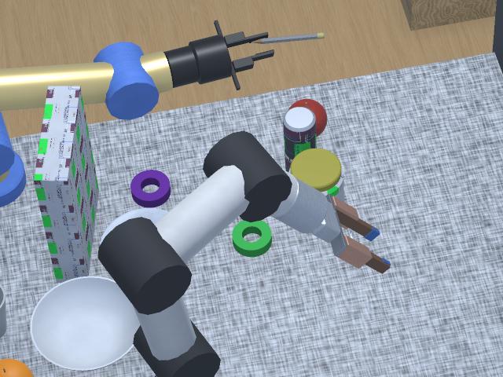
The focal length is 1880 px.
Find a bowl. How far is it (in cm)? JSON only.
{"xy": [84, 323], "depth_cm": 296.4}
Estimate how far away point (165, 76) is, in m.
3.038
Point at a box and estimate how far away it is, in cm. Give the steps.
Location: (67, 182)
Opposite edges: (48, 85), (82, 276)
Apparent size = √((82 − 48)² + (276 − 85)²) = 194 px
Actual size ≈ 31.2 cm
Depth = focal length × actual size ÷ apparent size = 1880 × 31.2 ÷ 194 = 302.4 cm
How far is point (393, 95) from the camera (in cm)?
323.2
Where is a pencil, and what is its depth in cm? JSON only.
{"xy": [290, 38], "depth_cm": 310.6}
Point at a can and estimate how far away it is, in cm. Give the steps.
Location: (298, 133)
Opposite edges: (283, 139), (315, 138)
Apparent size = √((315 − 283)² + (139 − 138)²) = 32 px
Actual size ≈ 5.1 cm
Depth = focal length × actual size ÷ apparent size = 1880 × 5.1 ÷ 32 = 299.6 cm
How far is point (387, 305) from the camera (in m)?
2.965
